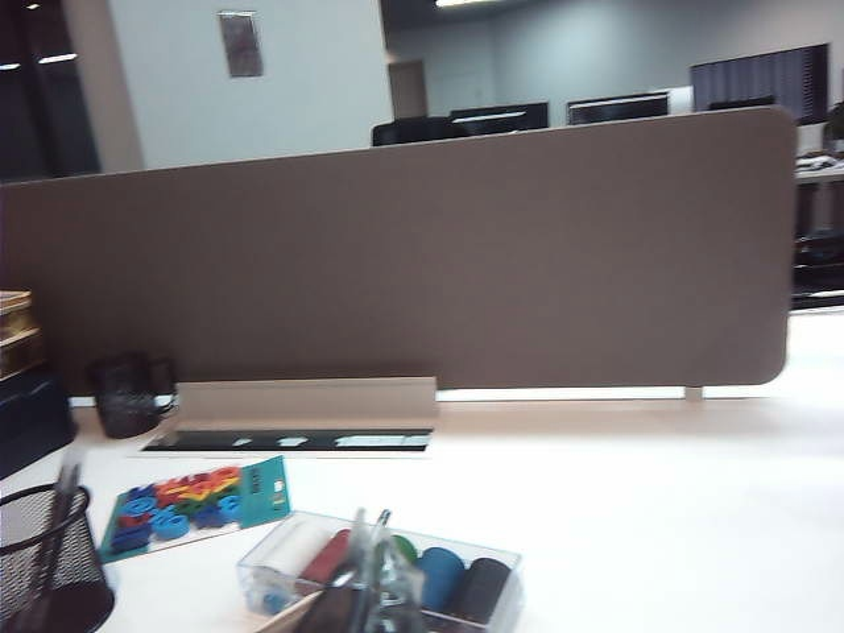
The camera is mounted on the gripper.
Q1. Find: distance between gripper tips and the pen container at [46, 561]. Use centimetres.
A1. 44.9

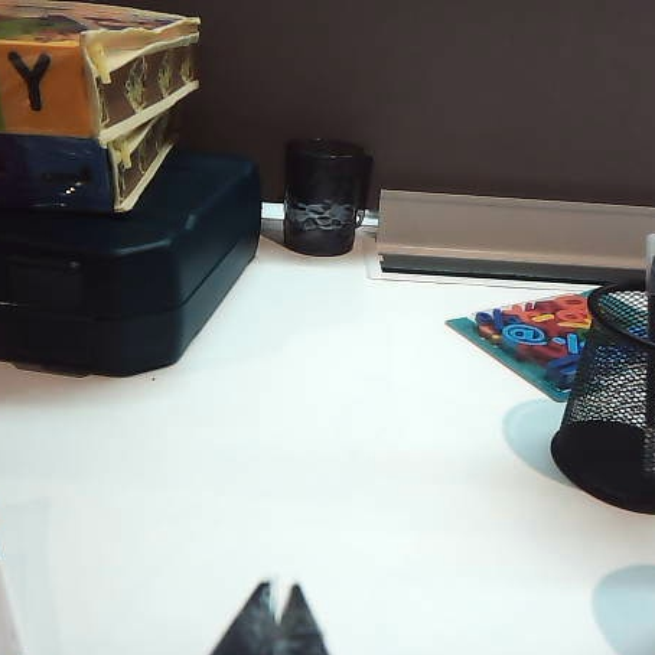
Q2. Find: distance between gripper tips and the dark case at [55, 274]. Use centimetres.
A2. 35.0

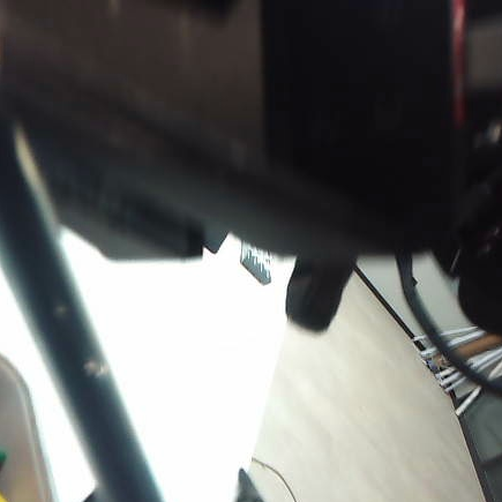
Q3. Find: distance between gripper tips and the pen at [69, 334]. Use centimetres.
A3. 4.4

